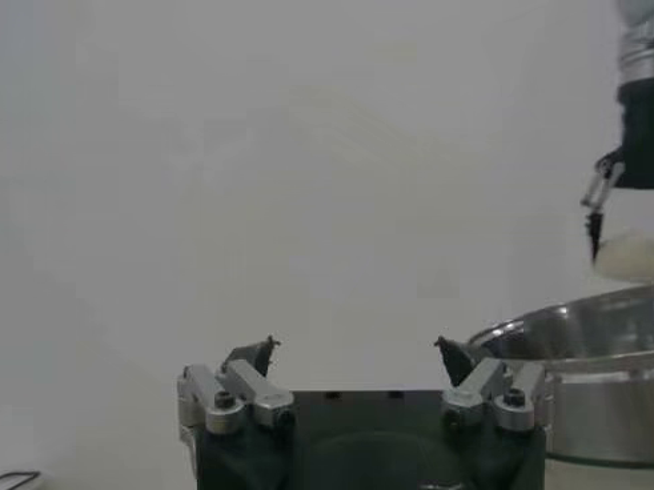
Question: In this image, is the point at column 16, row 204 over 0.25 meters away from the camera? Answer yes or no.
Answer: Yes.

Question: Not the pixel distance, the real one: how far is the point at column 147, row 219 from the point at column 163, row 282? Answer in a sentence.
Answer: I'd say 0.095 meters.

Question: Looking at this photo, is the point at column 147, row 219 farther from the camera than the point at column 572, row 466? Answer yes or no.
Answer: Yes.

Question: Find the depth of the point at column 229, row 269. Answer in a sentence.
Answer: It's about 0.643 meters away.

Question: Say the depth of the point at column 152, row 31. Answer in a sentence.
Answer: The point at column 152, row 31 sits about 0.617 meters away.

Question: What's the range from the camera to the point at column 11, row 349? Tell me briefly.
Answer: Roughly 0.634 meters from the viewpoint.

